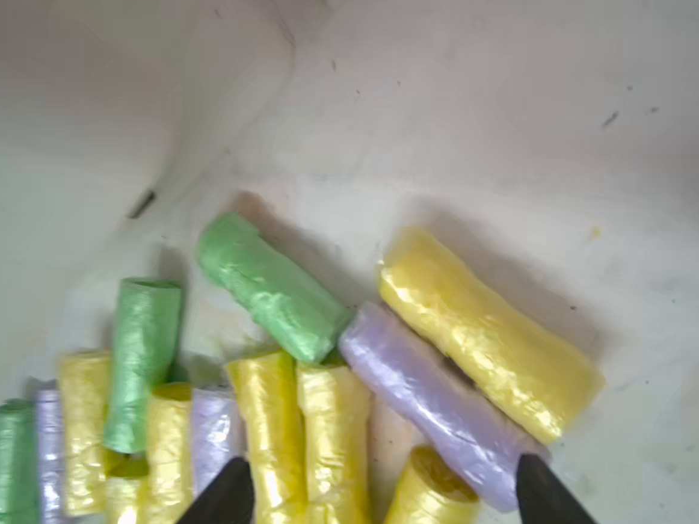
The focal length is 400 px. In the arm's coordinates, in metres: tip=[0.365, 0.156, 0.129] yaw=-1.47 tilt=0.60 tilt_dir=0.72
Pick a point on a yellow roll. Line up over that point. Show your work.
Yellow roll: at (489, 327)
Going straight down, the gripper lands at: (463, 364)
Error right in the picture ≈ 0.012 m
Error up in the picture ≈ 0.017 m
Picture right, in the arm's axes = (cos(yaw), sin(yaw)) = (cos(-1.47), sin(-1.47)) = (0.101, -0.995)
Picture up, in the arm's axes = (-sin(yaw), cos(yaw)) = (0.995, 0.101)
Move = error right × picture right + error up × picture up = 0.012 × (0.101, -0.995) + 0.017 × (0.995, 0.101) = (0.018, -0.010) m
New position = tip + move = (0.365, 0.156) + (0.018, -0.010) = (0.383, 0.146) m
Length of the move = √(0.018² + (-0.010)²) = 0.021 m
Lined up before the move (within 0.02 m)? 0.021 ≥ 0.02, so no
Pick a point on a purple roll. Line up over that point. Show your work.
Purple roll: at (432, 409)
Going straight down, the gripper lands at: (463, 364)
Error right in the picture ≈ -0.014 m
Error up in the picture ≈ -0.021 m
Picture right, in the arm's axes = (cos(yaw), sin(yaw)) = (cos(-1.47), sin(-1.47)) = (0.101, -0.995)
Picture up, in the arm's axes = (-sin(yaw), cos(yaw)) = (0.995, 0.101)
Move = error right × picture right + error up × picture up = -0.014 × (0.101, -0.995) + (-0.021) × (0.995, 0.101) = (-0.022, 0.012) m
New position = tip + move = (0.365, 0.156) + (-0.022, 0.012) = (0.343, 0.168) m
Length of the move = √((-0.022)² + 0.012²) = 0.025 m
Lined up before the move (within 0.02 m)? 0.025 ≥ 0.02, so no
